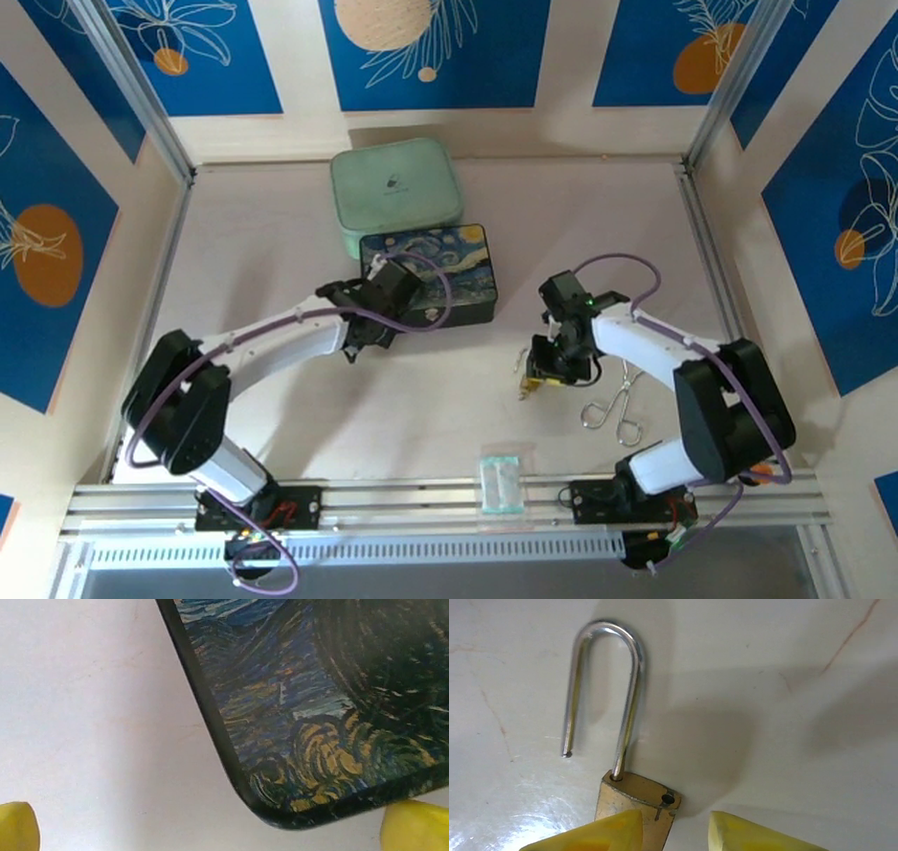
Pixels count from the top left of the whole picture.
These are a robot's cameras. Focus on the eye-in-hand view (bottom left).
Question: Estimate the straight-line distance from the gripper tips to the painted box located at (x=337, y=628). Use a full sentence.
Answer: From the end effector fingertips to the painted box located at (x=337, y=628) it is 2.1 inches.

